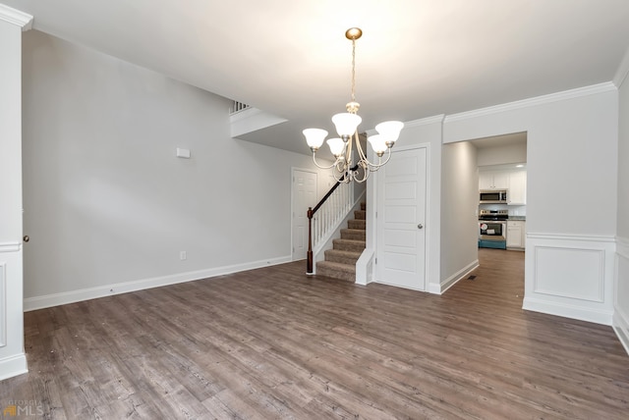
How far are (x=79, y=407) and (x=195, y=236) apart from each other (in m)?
3.08

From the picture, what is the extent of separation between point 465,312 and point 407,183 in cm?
182

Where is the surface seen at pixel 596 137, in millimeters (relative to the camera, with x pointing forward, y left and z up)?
(2857, -2888, 741)

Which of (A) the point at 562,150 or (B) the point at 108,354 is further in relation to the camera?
(A) the point at 562,150

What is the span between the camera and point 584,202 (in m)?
2.90

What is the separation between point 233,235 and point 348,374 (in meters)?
3.62

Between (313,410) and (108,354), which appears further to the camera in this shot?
(108,354)

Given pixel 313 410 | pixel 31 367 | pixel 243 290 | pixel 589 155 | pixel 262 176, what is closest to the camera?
pixel 313 410

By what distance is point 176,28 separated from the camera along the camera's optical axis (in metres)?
2.01

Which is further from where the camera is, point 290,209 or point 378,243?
point 290,209

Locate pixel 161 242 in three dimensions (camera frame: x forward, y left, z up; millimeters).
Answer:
(4172, 2288, -493)

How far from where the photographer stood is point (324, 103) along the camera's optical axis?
336 centimetres

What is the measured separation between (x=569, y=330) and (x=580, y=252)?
84 cm

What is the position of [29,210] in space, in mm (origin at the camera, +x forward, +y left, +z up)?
(3090, 3155, -5)

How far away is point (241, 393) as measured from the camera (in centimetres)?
174

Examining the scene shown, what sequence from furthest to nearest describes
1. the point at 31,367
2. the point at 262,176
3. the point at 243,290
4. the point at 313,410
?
the point at 262,176
the point at 243,290
the point at 31,367
the point at 313,410

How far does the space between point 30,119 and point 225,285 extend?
301 cm

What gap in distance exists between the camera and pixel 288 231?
19.7 feet

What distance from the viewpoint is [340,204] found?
18.5 ft

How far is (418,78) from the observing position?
8.84 ft

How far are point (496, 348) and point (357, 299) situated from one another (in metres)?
1.56

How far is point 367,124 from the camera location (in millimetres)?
4125

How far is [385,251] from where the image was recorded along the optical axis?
4.27 metres
